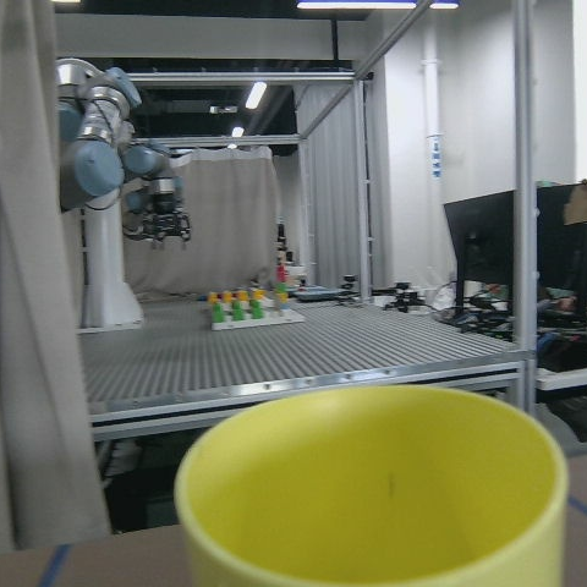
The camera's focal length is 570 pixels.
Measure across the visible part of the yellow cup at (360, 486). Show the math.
True size ≈ 6.5 cm
Edge pixels: (176, 486), (566, 486)
Apparent size = 566 - 176 = 390 px
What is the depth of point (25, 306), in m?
0.90
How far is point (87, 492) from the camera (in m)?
0.91
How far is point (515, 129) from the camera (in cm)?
117.1
